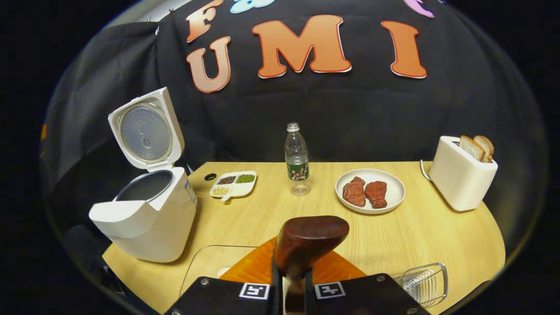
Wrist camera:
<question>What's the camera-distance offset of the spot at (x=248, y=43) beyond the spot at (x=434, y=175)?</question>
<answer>8.3 in behind.</answer>
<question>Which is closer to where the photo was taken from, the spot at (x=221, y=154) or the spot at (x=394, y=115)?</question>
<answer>The spot at (x=394, y=115) is nearer.</answer>
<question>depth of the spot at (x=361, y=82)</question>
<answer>20.5 in, roughly.</answer>
